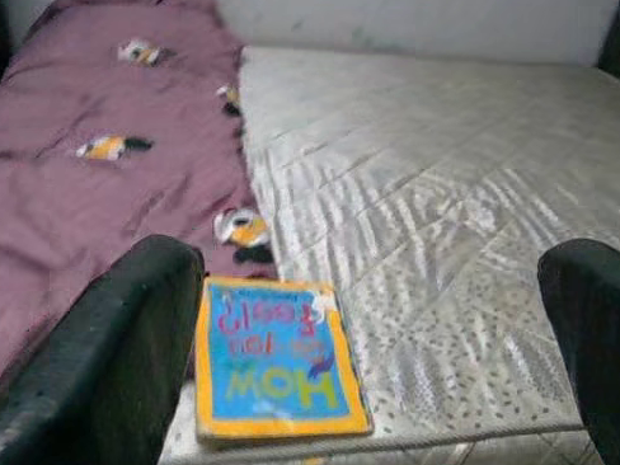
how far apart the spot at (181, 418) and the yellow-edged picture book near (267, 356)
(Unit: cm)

9.5 cm

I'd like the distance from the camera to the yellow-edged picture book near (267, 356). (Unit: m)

0.507 m

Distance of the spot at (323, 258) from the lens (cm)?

68.4 cm

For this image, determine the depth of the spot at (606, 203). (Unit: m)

0.878 m

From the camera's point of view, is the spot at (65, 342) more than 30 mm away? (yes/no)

yes

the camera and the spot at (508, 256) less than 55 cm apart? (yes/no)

no

